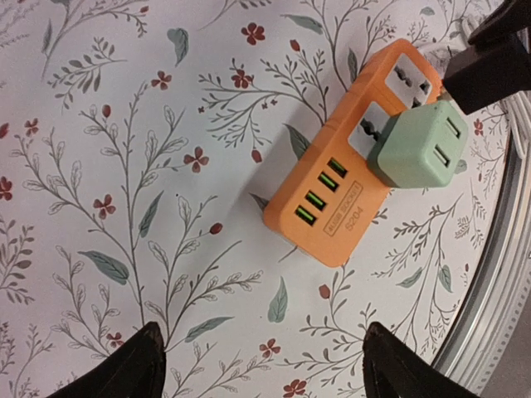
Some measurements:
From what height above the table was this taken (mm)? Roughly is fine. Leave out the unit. 167
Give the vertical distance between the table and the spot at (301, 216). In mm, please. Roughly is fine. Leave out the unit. 31
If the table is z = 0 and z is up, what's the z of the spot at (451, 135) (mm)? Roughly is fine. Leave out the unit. 76
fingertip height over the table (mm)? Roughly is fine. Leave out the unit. 77
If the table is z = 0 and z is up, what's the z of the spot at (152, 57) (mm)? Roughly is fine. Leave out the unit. 0
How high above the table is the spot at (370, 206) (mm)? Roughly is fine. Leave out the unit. 31
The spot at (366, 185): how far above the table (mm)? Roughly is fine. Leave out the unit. 31
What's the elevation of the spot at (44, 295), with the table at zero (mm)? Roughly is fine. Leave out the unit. 0
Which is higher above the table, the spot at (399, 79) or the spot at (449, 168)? spot at (449, 168)
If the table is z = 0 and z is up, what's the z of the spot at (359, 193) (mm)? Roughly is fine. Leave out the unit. 31
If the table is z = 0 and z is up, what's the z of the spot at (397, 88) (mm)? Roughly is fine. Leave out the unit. 32
